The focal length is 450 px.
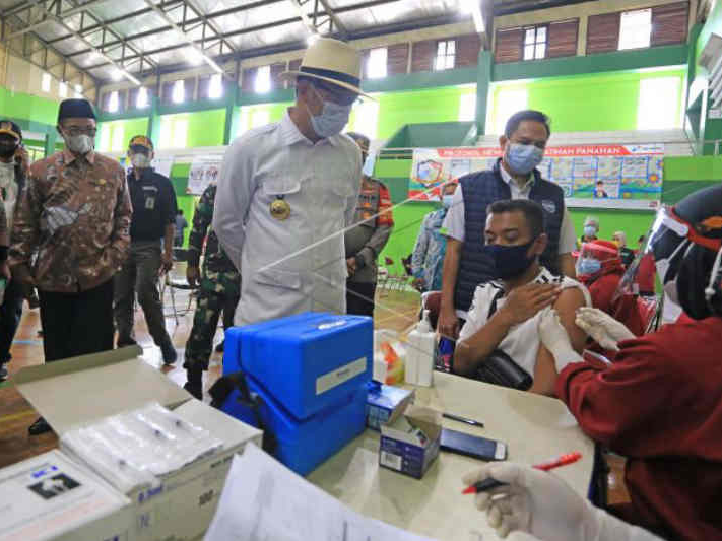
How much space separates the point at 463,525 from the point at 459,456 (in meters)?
0.22

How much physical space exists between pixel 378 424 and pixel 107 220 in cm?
176

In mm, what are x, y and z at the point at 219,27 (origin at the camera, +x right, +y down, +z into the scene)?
(-4295, -7386, 13650)

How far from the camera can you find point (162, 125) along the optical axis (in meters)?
16.9

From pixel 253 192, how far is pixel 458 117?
441 inches

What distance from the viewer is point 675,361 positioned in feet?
2.41

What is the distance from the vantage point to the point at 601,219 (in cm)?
827

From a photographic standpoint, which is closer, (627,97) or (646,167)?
(646,167)

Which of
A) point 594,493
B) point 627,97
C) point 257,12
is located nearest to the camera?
point 594,493

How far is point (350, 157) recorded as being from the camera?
1699 mm

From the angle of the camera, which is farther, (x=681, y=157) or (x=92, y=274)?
(x=681, y=157)

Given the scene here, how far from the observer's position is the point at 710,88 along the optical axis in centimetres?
668

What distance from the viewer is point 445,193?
10.8 feet

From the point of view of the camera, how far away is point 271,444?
80cm

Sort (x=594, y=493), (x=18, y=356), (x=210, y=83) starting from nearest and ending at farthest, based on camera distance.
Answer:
1. (x=594, y=493)
2. (x=18, y=356)
3. (x=210, y=83)

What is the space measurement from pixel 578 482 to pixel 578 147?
27.2 ft

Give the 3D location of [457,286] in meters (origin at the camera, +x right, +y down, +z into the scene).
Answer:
(0.45, 0.08, 2.10)

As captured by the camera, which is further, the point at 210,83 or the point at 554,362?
the point at 210,83

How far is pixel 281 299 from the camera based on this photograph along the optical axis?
1520 millimetres

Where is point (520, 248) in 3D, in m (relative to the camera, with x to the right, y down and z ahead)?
(0.56, -0.08, 1.57)

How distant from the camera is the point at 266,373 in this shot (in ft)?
2.68

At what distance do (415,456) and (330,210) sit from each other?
977mm

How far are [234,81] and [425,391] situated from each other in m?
15.3
